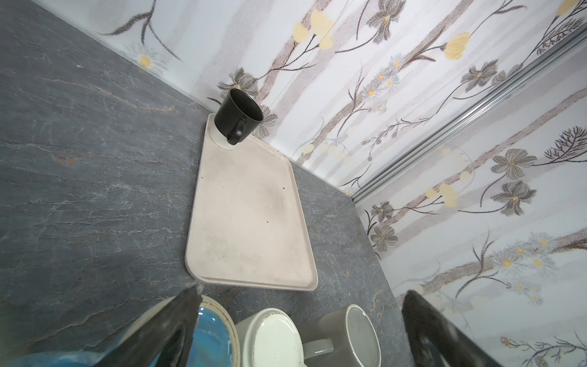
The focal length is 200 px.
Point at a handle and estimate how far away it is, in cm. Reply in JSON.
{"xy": [233, 136], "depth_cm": 40.1}
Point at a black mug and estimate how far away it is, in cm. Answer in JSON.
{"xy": [239, 115], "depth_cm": 40.6}
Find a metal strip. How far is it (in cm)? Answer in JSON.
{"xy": [414, 154], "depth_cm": 86.2}
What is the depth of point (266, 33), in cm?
47.9
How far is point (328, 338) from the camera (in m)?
0.27
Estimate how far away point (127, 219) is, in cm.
25.5
